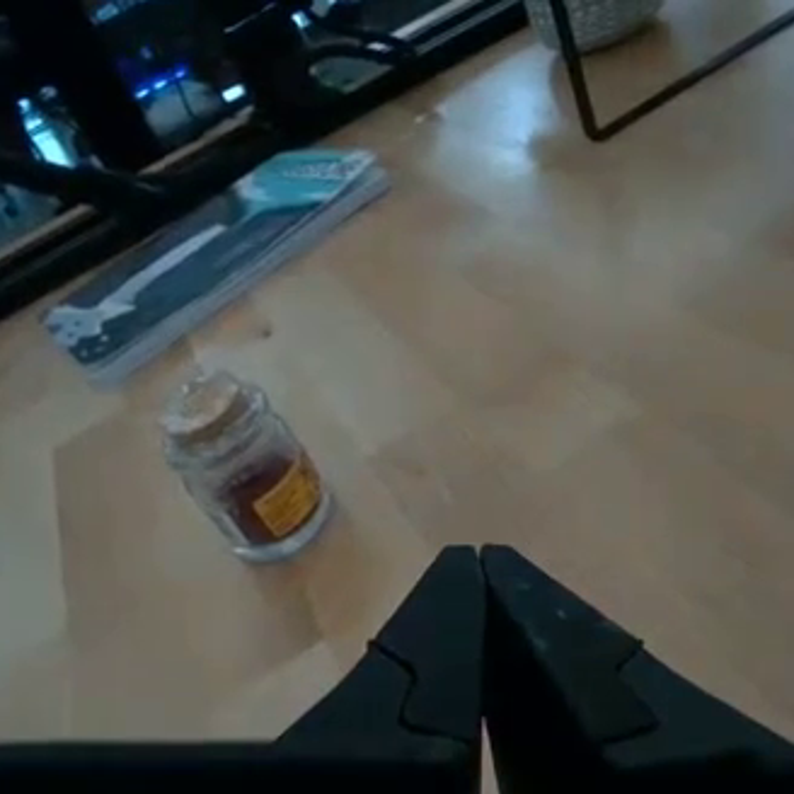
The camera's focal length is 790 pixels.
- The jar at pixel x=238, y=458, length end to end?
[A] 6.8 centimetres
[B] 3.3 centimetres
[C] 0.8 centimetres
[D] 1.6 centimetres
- A
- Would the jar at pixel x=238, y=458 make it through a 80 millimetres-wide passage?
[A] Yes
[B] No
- A
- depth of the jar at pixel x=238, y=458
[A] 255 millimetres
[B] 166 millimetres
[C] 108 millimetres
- A
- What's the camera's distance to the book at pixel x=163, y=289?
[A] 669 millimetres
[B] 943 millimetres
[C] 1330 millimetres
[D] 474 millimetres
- D
